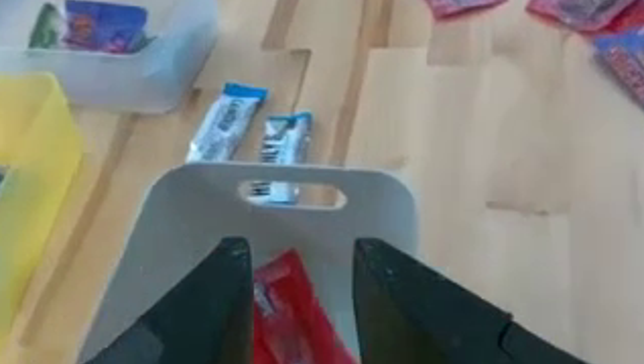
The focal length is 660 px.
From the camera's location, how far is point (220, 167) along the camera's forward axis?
341 mm

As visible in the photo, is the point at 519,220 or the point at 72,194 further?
the point at 72,194

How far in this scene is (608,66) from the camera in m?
0.446

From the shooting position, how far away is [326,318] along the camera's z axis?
357mm

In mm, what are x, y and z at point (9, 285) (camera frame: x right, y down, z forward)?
(-193, 64, 389)

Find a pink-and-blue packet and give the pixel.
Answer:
[92,25]

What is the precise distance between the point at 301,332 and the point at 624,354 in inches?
6.05

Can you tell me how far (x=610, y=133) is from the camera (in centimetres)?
41.4

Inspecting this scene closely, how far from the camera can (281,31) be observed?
53.1 cm

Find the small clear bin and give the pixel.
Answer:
[108, 84]

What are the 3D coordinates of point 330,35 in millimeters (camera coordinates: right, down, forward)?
(5, -115, 516)

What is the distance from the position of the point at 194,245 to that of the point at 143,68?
14.6 cm

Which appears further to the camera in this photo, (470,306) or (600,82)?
(600,82)

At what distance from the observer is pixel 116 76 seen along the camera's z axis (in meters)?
0.456

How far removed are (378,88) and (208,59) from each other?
5.70 inches

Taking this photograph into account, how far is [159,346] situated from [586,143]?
387 mm

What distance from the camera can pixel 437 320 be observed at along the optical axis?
0.259ft

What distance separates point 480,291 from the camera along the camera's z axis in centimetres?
36.2

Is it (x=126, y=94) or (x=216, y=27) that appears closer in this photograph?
(x=126, y=94)
